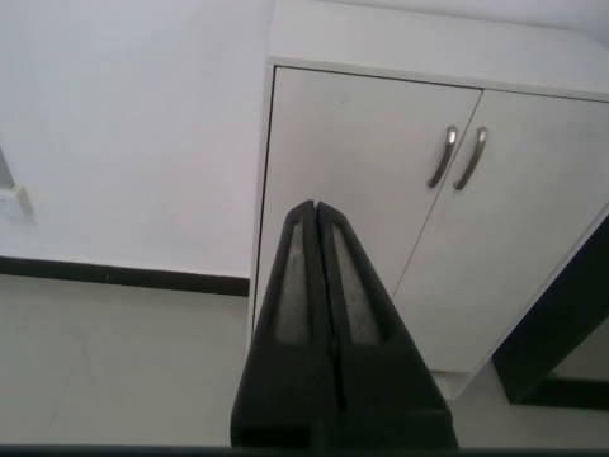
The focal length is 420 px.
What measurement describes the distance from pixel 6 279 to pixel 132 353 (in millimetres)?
492

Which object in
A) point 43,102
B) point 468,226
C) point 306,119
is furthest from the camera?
point 43,102

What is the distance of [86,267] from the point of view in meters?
1.210

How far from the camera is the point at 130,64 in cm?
83.2

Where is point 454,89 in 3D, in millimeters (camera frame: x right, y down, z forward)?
(198, -184, 560)

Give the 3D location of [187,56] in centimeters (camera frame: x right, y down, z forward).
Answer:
(-23.9, -34.8, 82.6)

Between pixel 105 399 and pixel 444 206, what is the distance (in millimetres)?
938

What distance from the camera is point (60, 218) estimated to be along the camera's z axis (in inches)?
43.42

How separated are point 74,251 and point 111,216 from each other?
20.7 centimetres

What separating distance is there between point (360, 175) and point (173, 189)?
58.4 cm

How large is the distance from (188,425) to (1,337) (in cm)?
59.4

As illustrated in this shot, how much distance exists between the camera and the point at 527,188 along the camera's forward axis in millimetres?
678

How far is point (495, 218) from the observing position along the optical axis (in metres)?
0.719

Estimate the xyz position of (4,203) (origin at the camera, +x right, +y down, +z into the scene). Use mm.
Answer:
(-785, -65, 1030)

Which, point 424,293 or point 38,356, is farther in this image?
point 38,356

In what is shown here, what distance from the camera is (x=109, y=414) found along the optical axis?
99.9 cm

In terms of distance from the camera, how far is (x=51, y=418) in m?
0.971

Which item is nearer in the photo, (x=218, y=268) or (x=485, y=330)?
(x=485, y=330)

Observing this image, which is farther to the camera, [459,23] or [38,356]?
[38,356]

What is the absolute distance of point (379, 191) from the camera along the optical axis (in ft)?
2.187

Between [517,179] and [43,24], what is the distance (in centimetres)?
90.9

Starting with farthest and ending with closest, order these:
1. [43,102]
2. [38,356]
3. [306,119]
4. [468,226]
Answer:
[38,356], [43,102], [468,226], [306,119]

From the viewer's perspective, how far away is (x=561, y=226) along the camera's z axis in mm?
733
